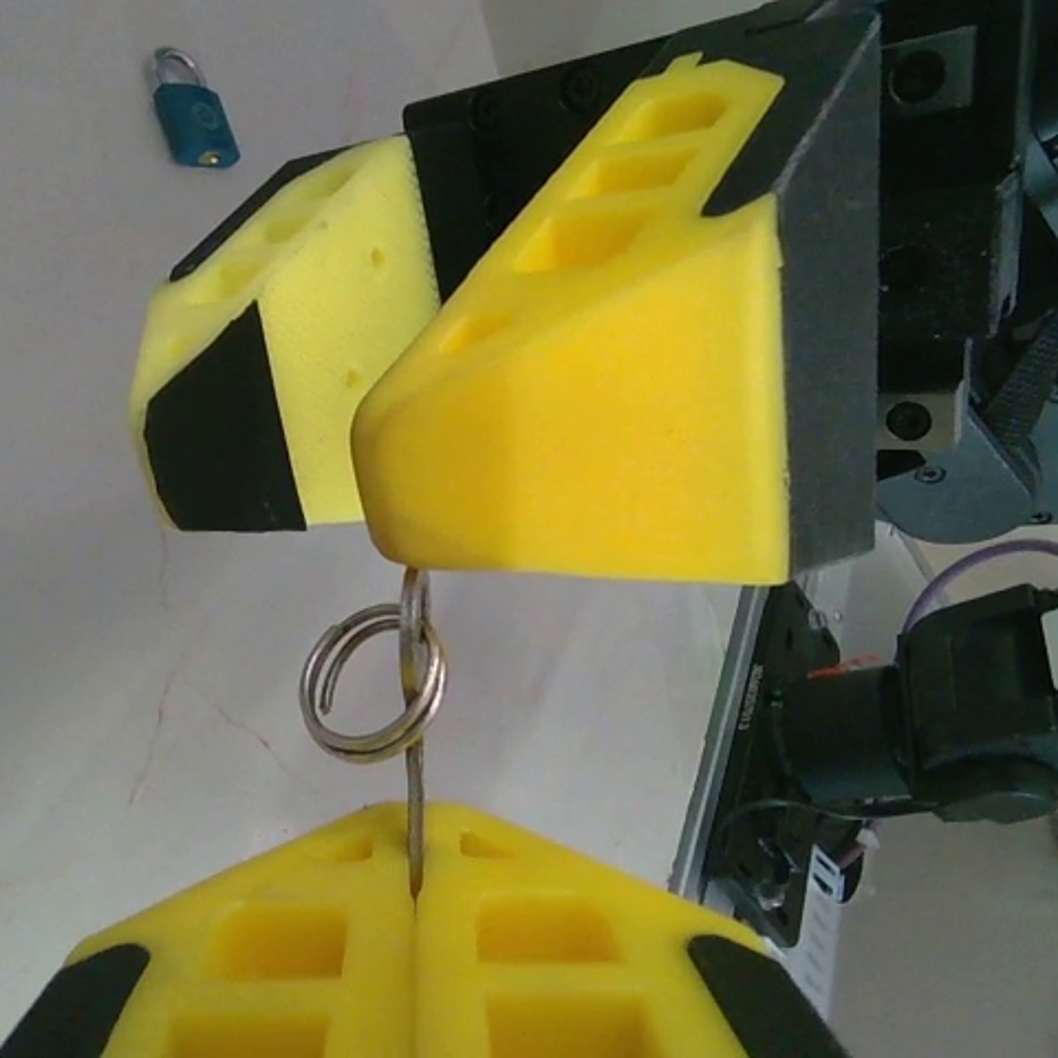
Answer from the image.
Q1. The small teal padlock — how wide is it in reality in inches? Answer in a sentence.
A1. It measures about 0.9 in.

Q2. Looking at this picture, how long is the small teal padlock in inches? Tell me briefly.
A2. around 1.8 in

